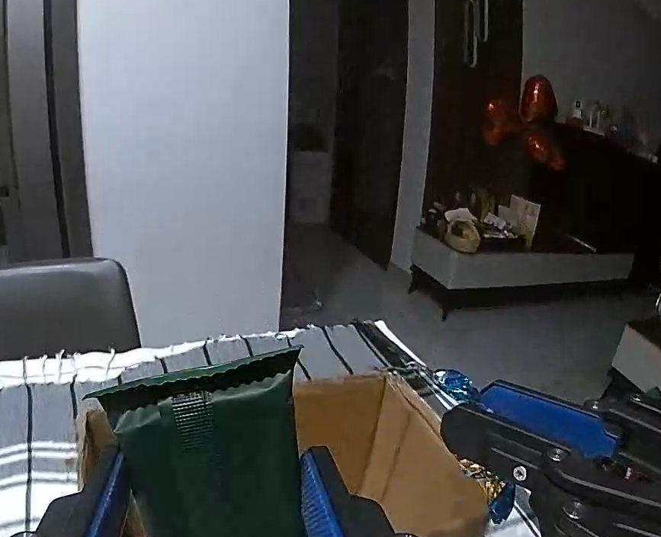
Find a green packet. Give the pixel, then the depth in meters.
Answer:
[219, 492], 0.105 meters

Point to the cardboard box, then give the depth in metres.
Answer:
(402, 461), 0.337 metres

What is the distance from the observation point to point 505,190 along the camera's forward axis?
270.3cm

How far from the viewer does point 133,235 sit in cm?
128.3

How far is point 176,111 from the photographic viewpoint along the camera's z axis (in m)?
1.210

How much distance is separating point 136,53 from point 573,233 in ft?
9.506

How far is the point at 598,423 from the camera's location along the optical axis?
0.474ft

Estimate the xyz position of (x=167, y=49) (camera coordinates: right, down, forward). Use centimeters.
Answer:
(-40.6, -61.6, 113.7)

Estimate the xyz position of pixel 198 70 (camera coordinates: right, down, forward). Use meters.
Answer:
(-0.335, -0.563, 1.196)

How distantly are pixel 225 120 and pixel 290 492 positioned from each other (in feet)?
4.253

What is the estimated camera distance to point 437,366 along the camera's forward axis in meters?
2.008

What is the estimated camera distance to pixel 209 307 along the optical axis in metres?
1.475

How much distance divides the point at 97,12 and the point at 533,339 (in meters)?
2.417

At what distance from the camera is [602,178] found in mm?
2918

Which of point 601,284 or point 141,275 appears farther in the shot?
point 601,284

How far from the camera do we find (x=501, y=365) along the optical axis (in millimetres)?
2090

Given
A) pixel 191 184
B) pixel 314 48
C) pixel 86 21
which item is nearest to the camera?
pixel 86 21

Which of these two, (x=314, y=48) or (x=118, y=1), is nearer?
(x=118, y=1)

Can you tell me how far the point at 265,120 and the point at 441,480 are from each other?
1.217 metres
